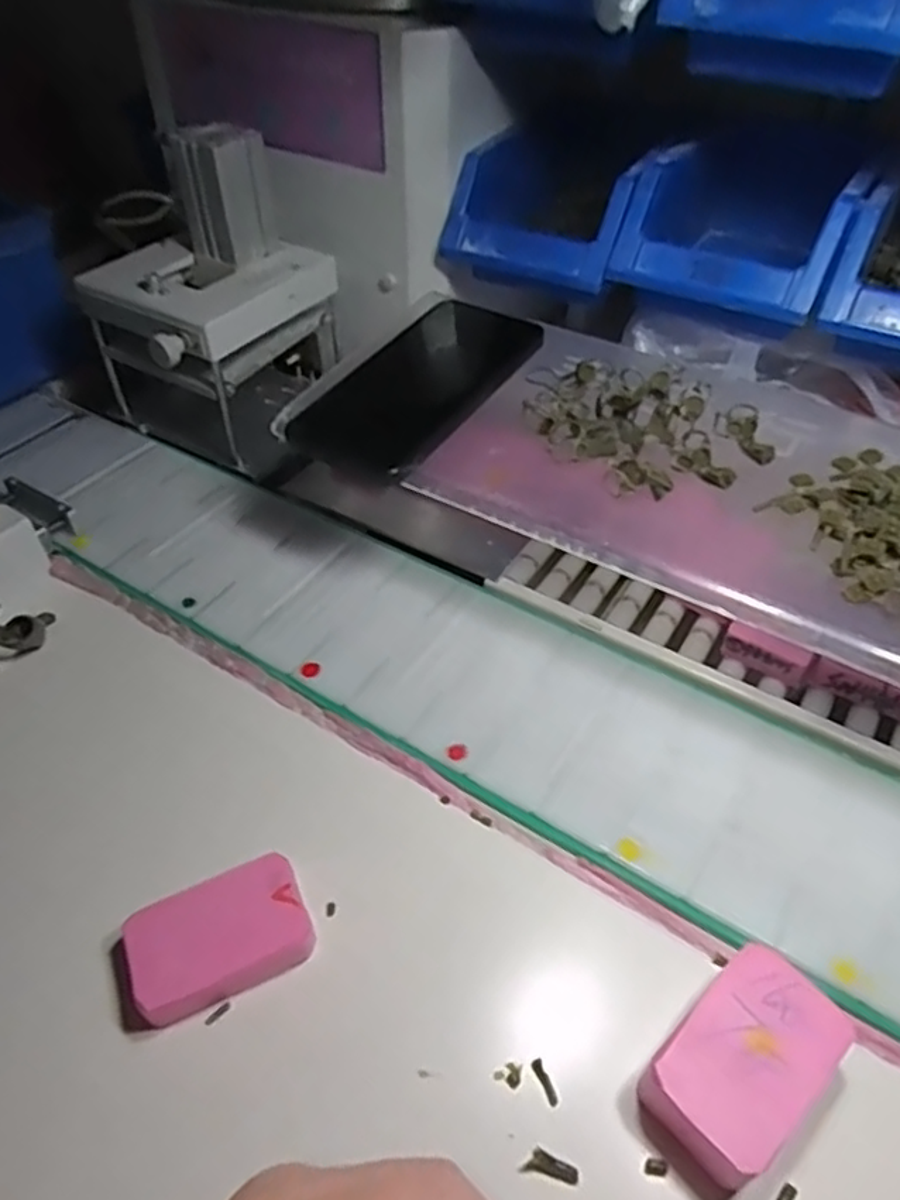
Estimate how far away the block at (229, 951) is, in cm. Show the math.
Edges: (128, 985), (305, 905)
Actual span ≈ 8.2 cm
Span in pixels = √((305 − 128)² + (985 − 905)²) = 194 px
Focal length ≈ 780 px
Depth = focal length × actual span / span in pixels = 780 × 8.2 / 194 = 33.0 cm
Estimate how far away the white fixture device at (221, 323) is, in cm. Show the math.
Edges: (221, 123), (221, 465)
Actual span ≈ 24.0 cm
Span in pixels = 465 − 123 = 342 px
Depth = focal length × actual span / span in pixels = 780 × 24.0 / 342 = 54.7 cm
